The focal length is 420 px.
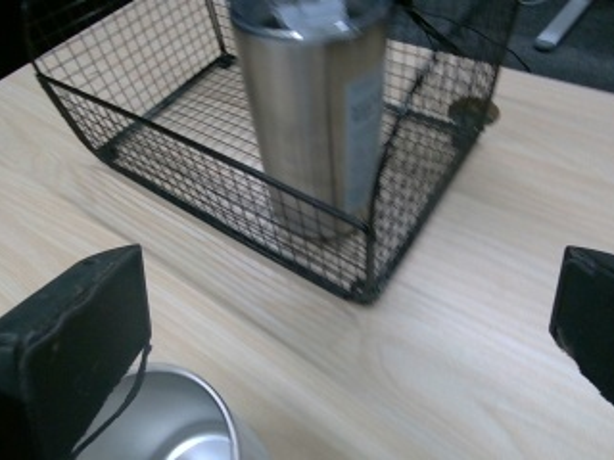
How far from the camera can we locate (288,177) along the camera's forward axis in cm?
27.6

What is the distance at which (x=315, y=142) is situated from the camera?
24.5cm

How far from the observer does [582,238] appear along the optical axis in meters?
0.312

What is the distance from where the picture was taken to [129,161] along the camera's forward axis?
0.418 m

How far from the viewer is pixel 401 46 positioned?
0.493 metres

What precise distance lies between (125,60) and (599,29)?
1694 millimetres

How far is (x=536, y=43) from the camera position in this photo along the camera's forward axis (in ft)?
4.778

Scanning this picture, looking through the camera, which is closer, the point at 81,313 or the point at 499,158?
the point at 81,313

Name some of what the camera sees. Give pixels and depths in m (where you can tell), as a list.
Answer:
- steel mug (164,426): 0.230 m
- black wire basket (183,196)
- tall steel tumbler (319,104): 0.225 m

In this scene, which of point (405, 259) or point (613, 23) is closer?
point (405, 259)

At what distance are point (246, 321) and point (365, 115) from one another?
0.540ft

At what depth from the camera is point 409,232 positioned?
0.325m

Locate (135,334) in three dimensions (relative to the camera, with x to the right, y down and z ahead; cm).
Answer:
(-3.3, 2.0, 8.0)

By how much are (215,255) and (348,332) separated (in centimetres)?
12.5

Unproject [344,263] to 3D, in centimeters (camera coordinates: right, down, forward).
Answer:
(2.9, 2.6, 32.0)

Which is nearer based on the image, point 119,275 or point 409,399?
point 119,275

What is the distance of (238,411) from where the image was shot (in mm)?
266

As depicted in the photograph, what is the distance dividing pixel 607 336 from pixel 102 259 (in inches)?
3.57
